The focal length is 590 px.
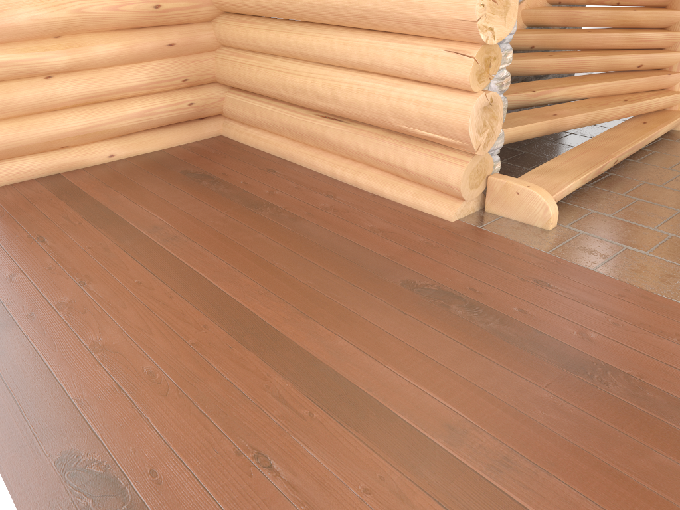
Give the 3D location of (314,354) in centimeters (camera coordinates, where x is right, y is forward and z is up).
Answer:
(-12, 283, -48)

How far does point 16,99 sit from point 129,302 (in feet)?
8.51

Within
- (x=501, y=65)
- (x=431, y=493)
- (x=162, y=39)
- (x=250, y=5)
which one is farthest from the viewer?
(x=162, y=39)

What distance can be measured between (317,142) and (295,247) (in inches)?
61.1

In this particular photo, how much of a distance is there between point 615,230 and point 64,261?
361 centimetres

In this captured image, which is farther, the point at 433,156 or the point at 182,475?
the point at 433,156

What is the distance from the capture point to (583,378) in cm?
263

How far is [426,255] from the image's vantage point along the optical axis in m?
3.70

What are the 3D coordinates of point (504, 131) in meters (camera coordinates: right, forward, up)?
(1.24, 4.43, 0.93)

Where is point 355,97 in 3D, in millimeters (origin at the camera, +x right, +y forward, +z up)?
(118, 4466, 1196)

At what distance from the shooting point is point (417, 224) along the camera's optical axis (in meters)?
4.10

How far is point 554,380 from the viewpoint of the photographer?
8.61 ft

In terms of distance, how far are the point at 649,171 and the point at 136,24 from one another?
181 inches

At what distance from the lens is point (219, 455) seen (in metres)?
2.29

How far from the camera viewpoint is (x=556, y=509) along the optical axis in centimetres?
204

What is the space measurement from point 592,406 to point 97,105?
4.73m

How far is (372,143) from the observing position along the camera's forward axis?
15.0 ft

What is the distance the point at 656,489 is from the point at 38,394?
2535mm

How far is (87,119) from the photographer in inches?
205

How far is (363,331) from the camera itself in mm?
2990

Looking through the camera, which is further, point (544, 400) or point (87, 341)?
point (87, 341)

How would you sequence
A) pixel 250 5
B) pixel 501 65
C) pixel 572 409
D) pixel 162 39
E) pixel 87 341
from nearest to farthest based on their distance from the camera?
pixel 572 409
pixel 87 341
pixel 501 65
pixel 250 5
pixel 162 39

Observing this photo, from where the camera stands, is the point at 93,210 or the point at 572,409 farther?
the point at 93,210
